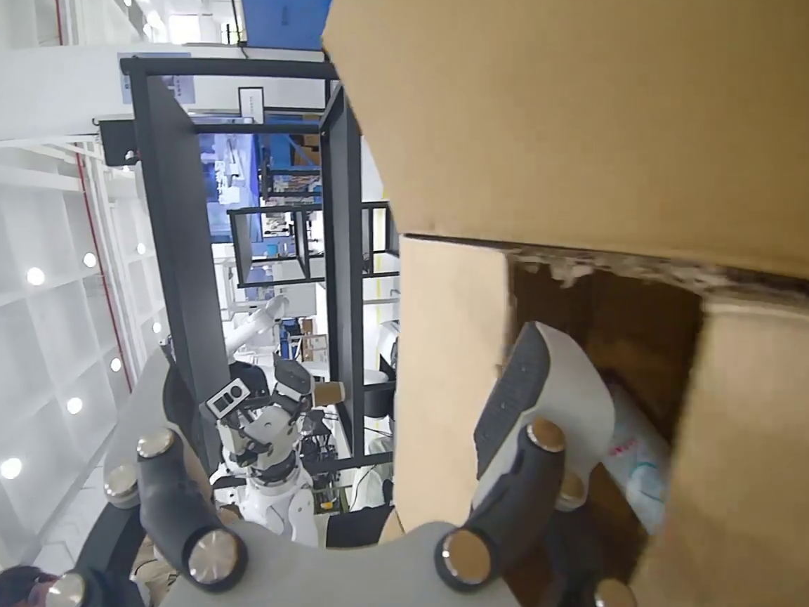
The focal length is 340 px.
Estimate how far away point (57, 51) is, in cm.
251.7
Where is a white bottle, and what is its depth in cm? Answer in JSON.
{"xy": [637, 461], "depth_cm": 19.0}
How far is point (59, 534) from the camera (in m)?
3.380
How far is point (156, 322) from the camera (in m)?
5.400
